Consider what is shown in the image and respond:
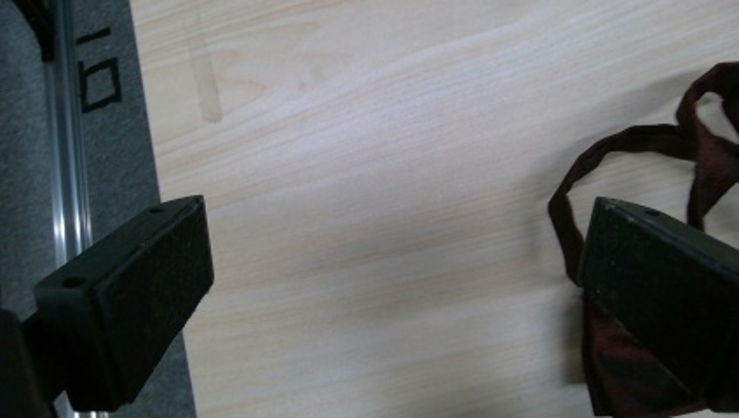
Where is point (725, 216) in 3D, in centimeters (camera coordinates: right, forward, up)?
(12.9, 13.6, -0.3)

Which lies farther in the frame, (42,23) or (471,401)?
(42,23)

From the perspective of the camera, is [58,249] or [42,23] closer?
[58,249]

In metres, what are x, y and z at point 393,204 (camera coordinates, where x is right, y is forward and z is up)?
(0.009, 0.154, 0.002)

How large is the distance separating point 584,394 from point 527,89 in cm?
11.7

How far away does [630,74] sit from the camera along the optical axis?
0.485 ft

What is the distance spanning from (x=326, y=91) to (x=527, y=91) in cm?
8.4

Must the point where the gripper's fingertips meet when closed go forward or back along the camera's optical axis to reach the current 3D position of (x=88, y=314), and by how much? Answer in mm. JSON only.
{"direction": "back", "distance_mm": 57}

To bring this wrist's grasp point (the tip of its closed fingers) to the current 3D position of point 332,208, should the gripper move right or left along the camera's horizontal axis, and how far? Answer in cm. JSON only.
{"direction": "left", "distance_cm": 2.5}

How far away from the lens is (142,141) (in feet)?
2.930

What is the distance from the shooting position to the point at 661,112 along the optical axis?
0.473 ft

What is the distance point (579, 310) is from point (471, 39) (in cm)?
11.7

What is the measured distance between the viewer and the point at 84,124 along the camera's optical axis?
926mm

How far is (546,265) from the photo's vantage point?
142 millimetres

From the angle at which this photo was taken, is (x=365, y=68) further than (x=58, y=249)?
No

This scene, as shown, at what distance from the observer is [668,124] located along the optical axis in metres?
0.141

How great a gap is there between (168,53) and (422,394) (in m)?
0.190

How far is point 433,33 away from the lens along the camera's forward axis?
0.531ft

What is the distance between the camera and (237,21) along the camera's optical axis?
0.177 meters

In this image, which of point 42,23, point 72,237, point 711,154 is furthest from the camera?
point 42,23

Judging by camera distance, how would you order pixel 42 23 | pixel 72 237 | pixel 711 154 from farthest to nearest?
pixel 42 23 > pixel 72 237 > pixel 711 154

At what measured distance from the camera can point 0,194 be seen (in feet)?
3.079

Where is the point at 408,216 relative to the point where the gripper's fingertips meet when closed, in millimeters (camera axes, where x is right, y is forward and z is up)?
(6, 41, -1)

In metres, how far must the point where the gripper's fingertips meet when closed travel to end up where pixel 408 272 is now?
0.045

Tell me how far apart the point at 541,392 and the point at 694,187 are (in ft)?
0.304

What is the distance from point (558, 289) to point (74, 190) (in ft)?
3.548

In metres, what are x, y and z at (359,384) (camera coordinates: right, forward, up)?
(-0.004, 0.146, -0.068)
